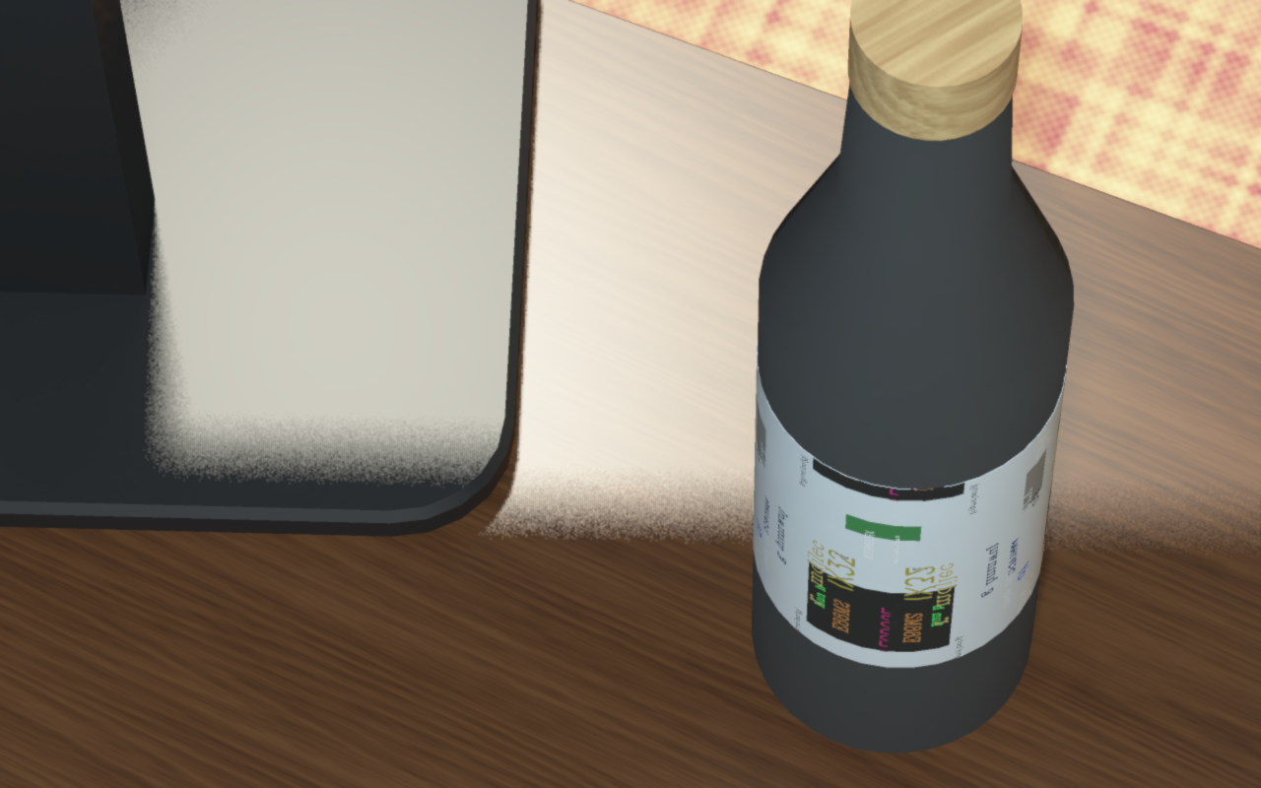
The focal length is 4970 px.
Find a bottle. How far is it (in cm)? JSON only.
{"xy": [908, 394], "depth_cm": 92.3}
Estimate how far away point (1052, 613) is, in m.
1.064
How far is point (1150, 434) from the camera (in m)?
1.086
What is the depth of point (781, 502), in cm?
98.1
